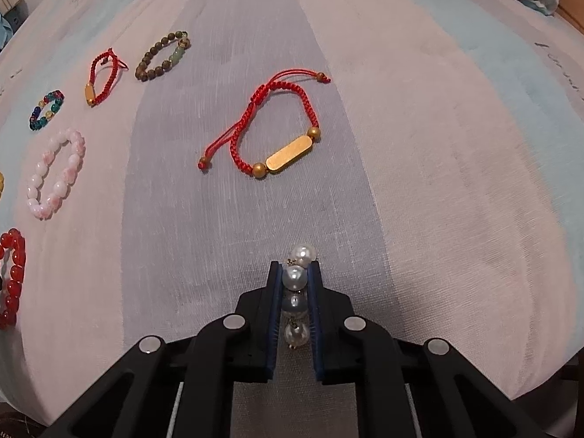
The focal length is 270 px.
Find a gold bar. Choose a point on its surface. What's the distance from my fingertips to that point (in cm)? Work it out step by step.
Where the fingertips would meet: at (299, 278), depth ≈ 12.9 cm
Gold bar: at (301, 144), depth ≈ 15.0 cm
Forward = object depth − fingertip depth = 15.0 − 12.9 = 2.1 cm
Right of the fingertips ≈ 0.1 cm
Down from the fingertips ≈ -7.0 cm
Straight-line distance = √(forward² + right² + down²) = √(2.1² + 0.1² + (-7.0)²) = 7.3 cm
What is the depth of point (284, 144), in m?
0.156
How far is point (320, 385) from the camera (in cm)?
10.4
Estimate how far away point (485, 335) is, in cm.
10.6
